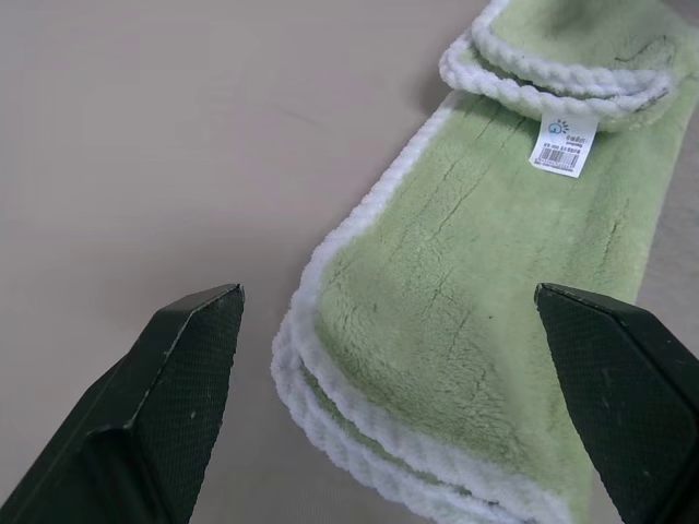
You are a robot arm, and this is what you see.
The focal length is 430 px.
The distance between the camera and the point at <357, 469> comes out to 4.4 inches.
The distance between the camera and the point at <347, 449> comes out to 4.5 inches.
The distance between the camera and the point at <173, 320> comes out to 2.9 inches.
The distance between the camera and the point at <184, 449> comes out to 2.7 inches.
